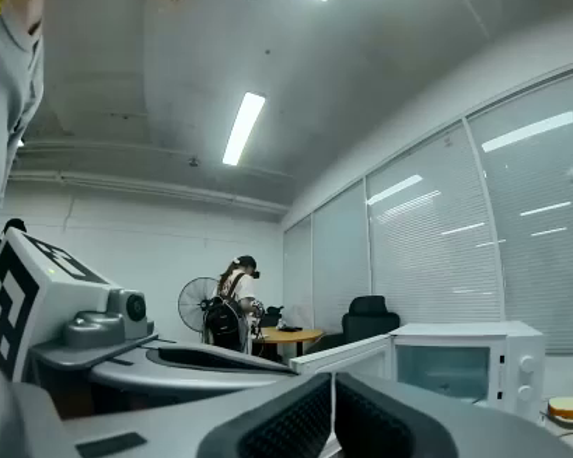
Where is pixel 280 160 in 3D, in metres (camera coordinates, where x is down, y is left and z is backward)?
(-1.129, 0.113, -3.537)

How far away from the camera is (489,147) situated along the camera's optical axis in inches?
37.21

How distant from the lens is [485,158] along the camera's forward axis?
3.178 ft

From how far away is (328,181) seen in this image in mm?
2682

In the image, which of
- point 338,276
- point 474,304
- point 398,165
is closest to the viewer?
point 474,304

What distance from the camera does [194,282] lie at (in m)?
2.895

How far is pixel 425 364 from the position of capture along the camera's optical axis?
593 millimetres

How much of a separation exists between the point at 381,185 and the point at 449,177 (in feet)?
2.195

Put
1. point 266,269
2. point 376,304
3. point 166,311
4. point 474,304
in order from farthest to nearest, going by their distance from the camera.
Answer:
point 266,269 → point 166,311 → point 376,304 → point 474,304

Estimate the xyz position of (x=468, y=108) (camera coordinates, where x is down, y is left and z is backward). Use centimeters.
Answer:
(-93.6, -121.0, -109.1)

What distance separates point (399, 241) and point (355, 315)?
72.1 centimetres

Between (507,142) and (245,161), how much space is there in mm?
3302

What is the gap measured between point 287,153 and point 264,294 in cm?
231.9

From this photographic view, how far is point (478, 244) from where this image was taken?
937mm

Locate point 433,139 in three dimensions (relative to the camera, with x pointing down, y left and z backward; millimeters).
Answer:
(-755, -1093, -1370)

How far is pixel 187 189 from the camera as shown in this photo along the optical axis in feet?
10.509

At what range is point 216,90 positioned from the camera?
8.001ft

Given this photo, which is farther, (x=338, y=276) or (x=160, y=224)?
(x=160, y=224)

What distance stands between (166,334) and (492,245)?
385.9 cm

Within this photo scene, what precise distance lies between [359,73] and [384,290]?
7.624ft

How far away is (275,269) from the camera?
3651 mm

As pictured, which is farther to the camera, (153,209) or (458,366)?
(153,209)

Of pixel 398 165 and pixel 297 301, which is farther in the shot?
pixel 297 301
